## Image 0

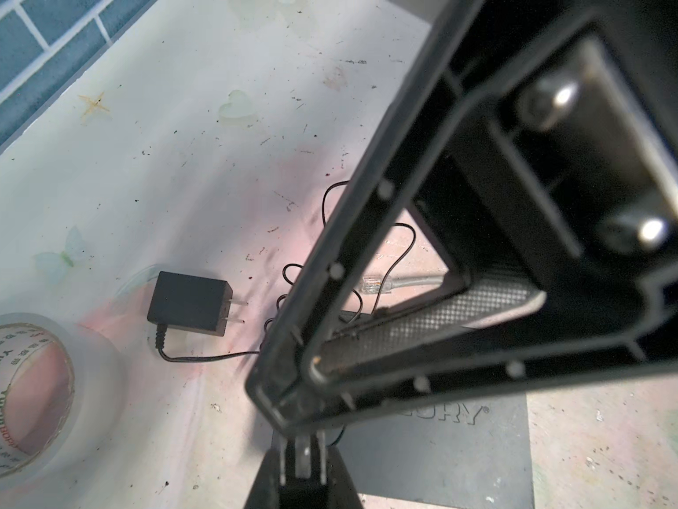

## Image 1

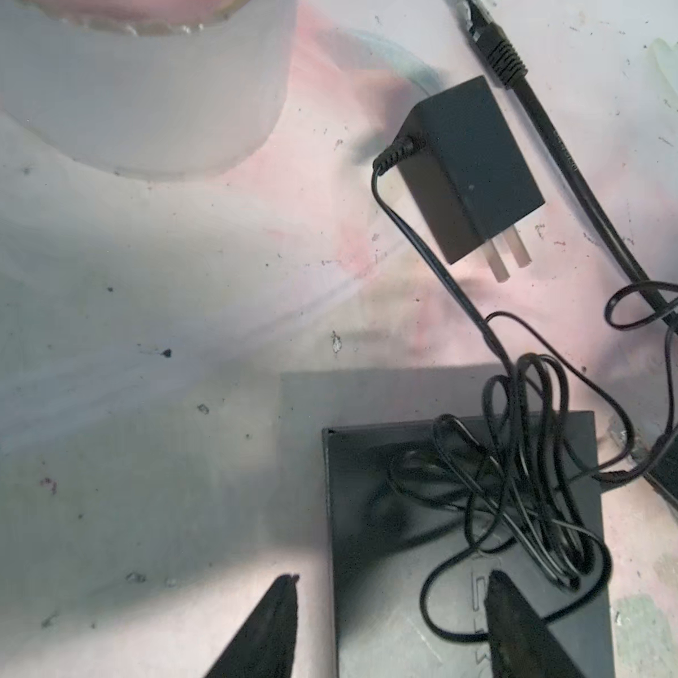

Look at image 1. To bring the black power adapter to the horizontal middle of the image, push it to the left.
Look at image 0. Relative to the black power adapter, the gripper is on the right.
